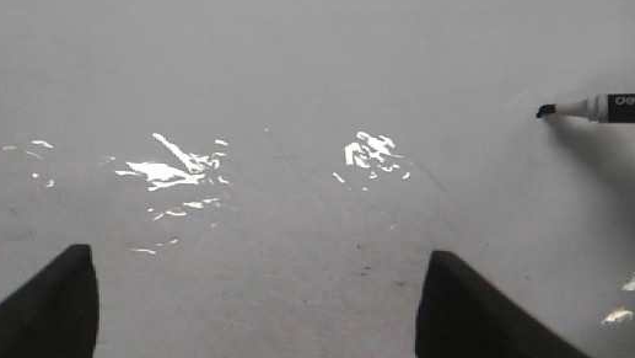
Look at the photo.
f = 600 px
Operator: How long is a straight line from the fingertips to the marker located at <604, 106> (cm)?
Robot: 23.2 centimeters
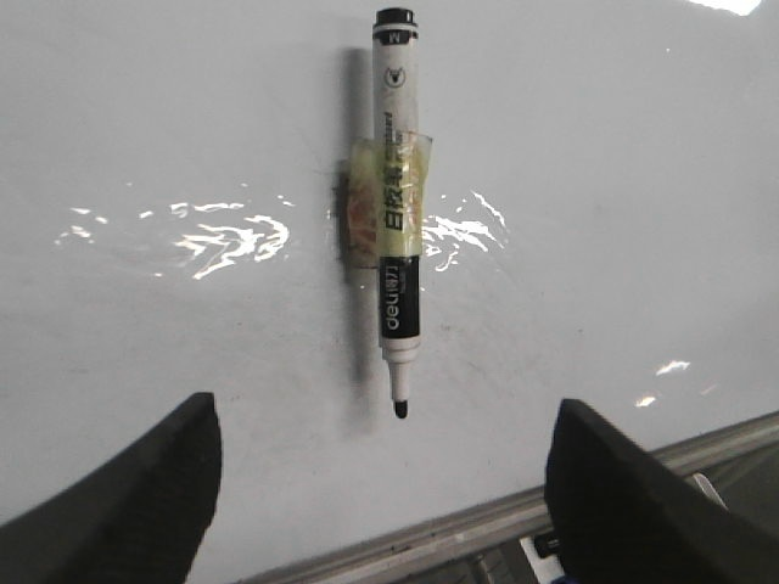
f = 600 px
Operator: How long is a straight line from the fingertips to the marker located at <398, 219> (cm)?
Robot: 9.6 centimeters
